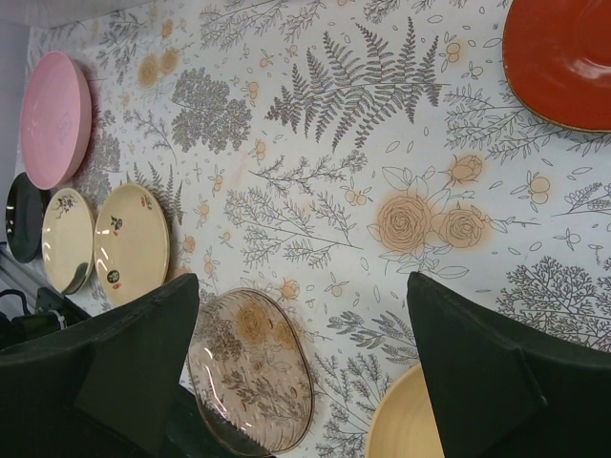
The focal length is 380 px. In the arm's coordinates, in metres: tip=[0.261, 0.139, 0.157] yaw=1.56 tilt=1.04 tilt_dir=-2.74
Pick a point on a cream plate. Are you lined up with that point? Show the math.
Cream plate: at (132, 239)
Going straight down, the gripper lands at: (416, 267)
Error right in the image: about -0.351 m
Error up in the image: about 0.023 m
Image right, in the arm's axes = (cos(yaw), sin(yaw)) = (cos(1.56), sin(1.56)) = (0.011, 1.000)
Image up, in the arm's axes = (-sin(yaw), cos(yaw)) = (-1.000, 0.011)
Move = error right * image right + error up * image up = -0.351 * (0.011, 1.000) + 0.023 * (-1.000, 0.011) = (-0.027, -0.351) m
New position = tip + move = (0.261, 0.139) + (-0.027, -0.351) = (0.234, -0.212) m
Distance to move = sqrt((-0.027)^2 + (-0.351)^2) = 0.352 m
Lined up (within 0.02 m)? 0.352 >= 0.02, so no
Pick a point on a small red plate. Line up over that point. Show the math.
Small red plate: at (557, 50)
Going straight down, the gripper lands at: (416, 267)
Error right in the image: about 0.087 m
Error up in the image: about 0.126 m
Image right, in the arm's axes = (cos(yaw), sin(yaw)) = (cos(1.56), sin(1.56)) = (0.011, 1.000)
Image up, in the arm's axes = (-sin(yaw), cos(yaw)) = (-1.000, 0.011)
Move = error right * image right + error up * image up = 0.087 * (0.011, 1.000) + 0.126 * (-1.000, 0.011) = (-0.125, 0.088) m
New position = tip + move = (0.261, 0.139) + (-0.125, 0.088) = (0.136, 0.227) m
Distance to move = sqrt((-0.125)^2 + 0.088^2) = 0.153 m
Lined up to begin with (within 0.02 m)? 0.153 >= 0.02, so no
